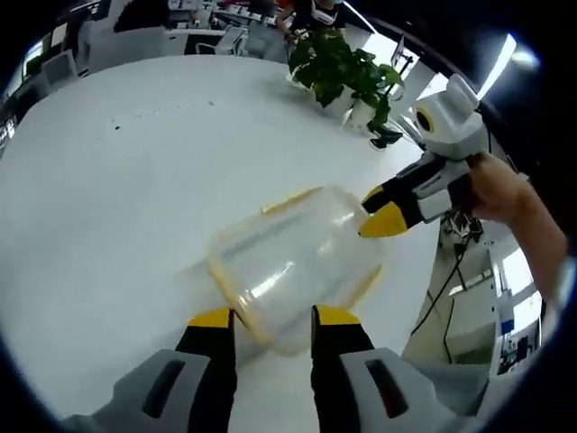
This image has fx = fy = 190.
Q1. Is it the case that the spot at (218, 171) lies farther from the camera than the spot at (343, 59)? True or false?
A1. False

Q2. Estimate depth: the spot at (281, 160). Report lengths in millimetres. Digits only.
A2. 308

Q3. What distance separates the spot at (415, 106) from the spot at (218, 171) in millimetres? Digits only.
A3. 256

